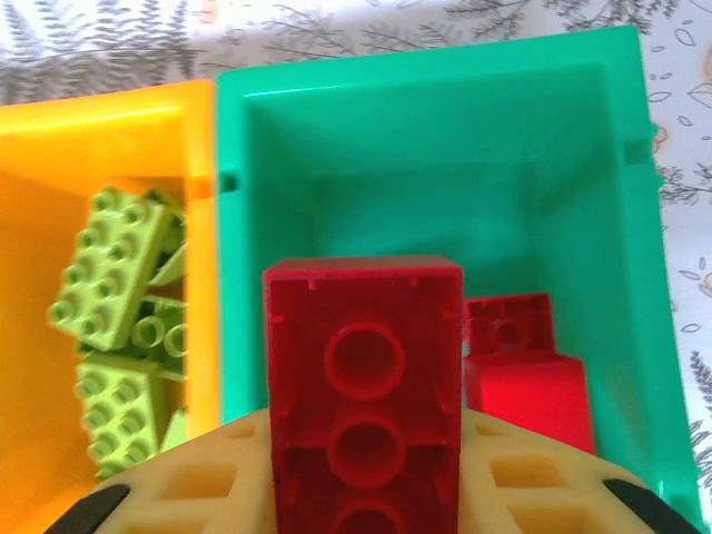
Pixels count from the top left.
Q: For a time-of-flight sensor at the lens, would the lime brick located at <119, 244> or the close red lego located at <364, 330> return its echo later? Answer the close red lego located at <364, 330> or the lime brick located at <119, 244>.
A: The lime brick
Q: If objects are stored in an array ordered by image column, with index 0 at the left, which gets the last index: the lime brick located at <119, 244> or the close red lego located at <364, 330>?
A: The close red lego
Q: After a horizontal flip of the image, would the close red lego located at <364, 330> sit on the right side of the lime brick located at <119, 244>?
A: No
